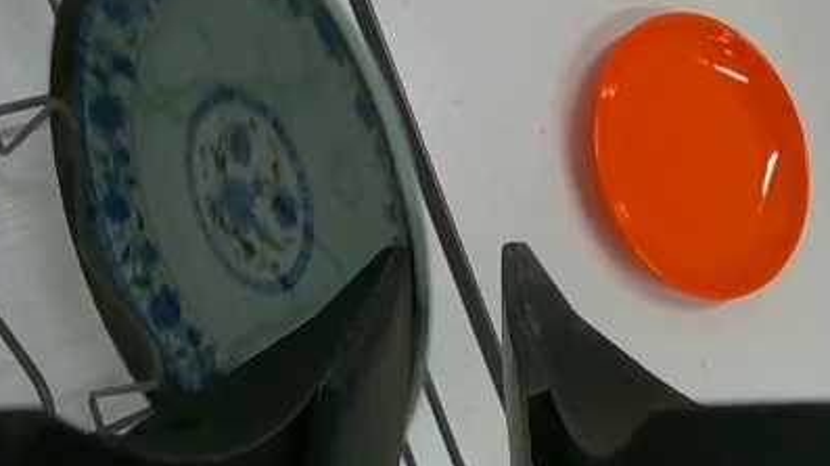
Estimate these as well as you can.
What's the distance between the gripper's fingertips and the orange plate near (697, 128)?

Looks like 0.318 m.

